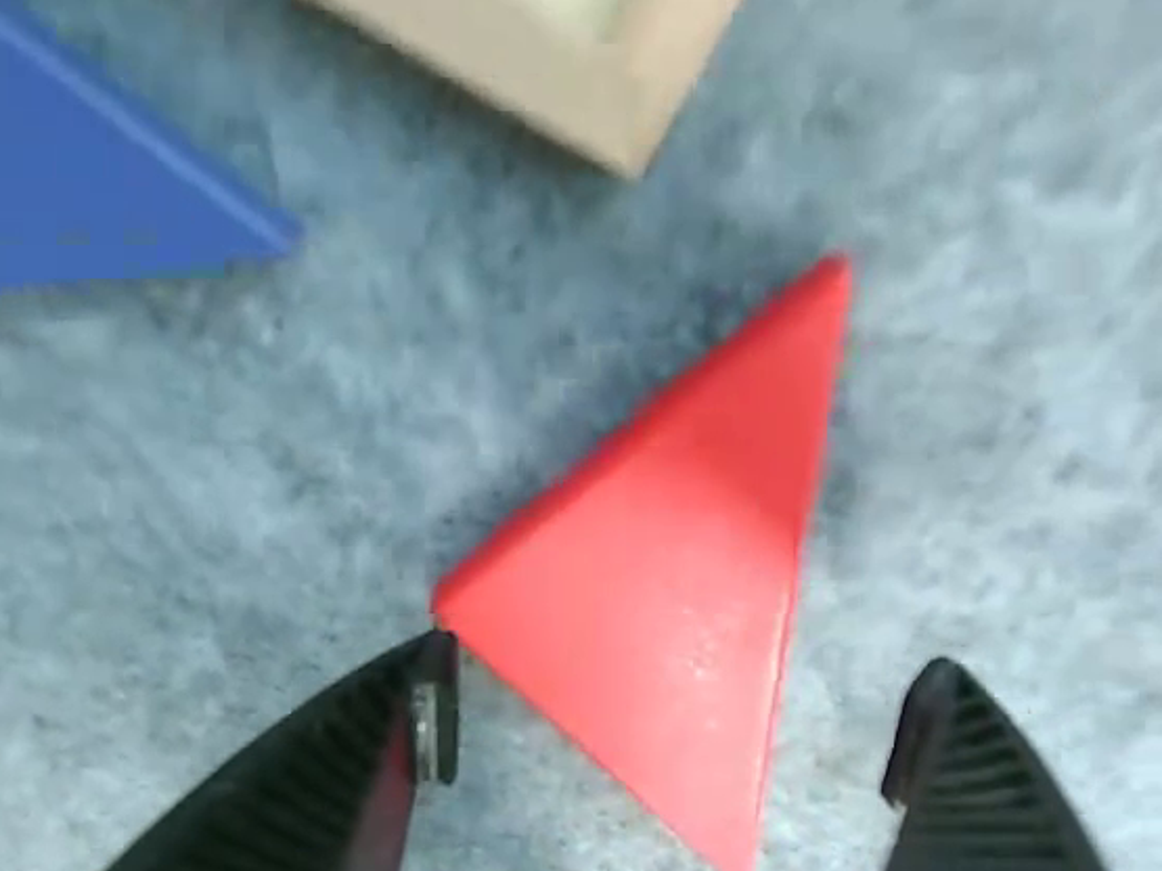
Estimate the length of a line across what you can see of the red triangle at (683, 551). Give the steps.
Actual size ≈ 3.7 cm
Endpoints: (507, 522), (796, 571)
Size in pixels = √((796 − 507)² + (571 − 522)²) = 293 px
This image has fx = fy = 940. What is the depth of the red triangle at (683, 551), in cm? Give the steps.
Distance from the camera = focal length × actual size / size in pixels = 940 × 3.7 / 293 = 11.9 cm
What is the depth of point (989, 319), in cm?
11.7
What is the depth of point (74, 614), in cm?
13.8
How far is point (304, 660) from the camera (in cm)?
14.0
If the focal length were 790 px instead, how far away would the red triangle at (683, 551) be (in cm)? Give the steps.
Distance from the camera = focal length × actual size / size in pixels = 790 × 3.7 / 293 = 10.0 cm
